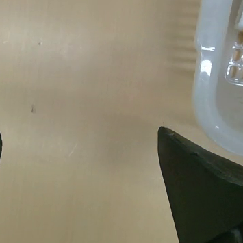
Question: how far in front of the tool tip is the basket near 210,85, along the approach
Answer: Something like 1.3 in.

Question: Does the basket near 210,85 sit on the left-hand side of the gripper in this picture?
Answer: Nope.

